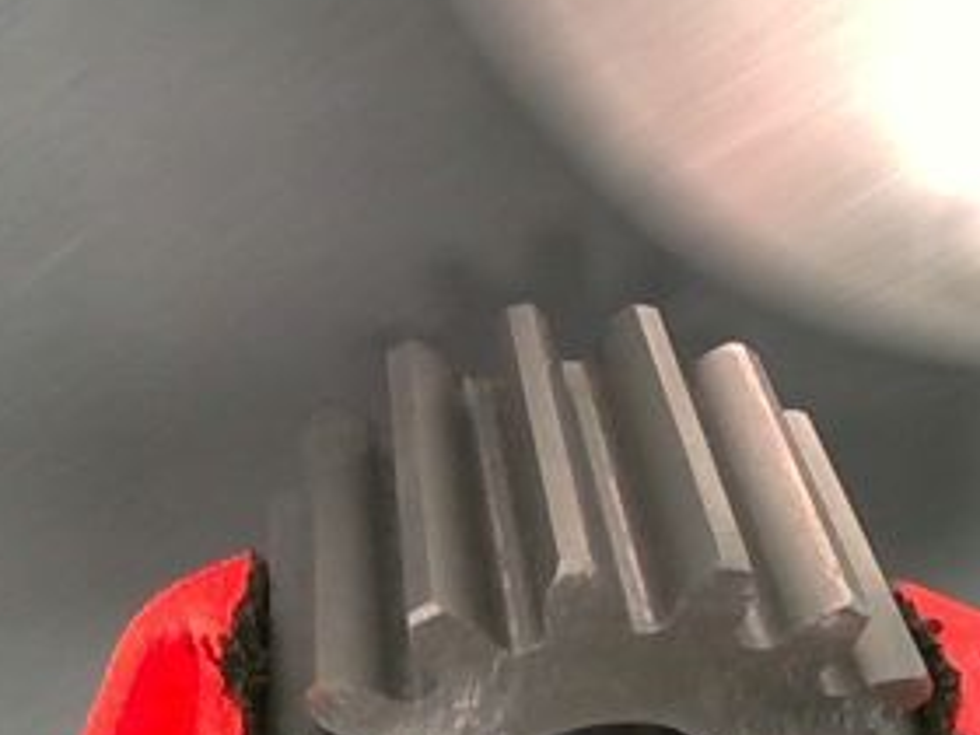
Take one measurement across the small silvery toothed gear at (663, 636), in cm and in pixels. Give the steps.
True size ≈ 3.8 cm
Edges: (277, 655), (903, 625)
Size in pixels = sqrt((903 - 277)^2 + (655 - 625)^2) = 627 px
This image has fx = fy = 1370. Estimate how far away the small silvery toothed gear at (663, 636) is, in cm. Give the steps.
Depth = focal length * true size / size in pixels = 1370 * 3.8 / 627 = 8.3 cm
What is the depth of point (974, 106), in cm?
10.7
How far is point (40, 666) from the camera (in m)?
0.13
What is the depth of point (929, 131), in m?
0.11
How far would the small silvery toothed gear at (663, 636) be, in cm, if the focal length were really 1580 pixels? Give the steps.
Depth = focal length * true size / size in pixels = 1580 * 3.8 / 627 = 9.6 cm
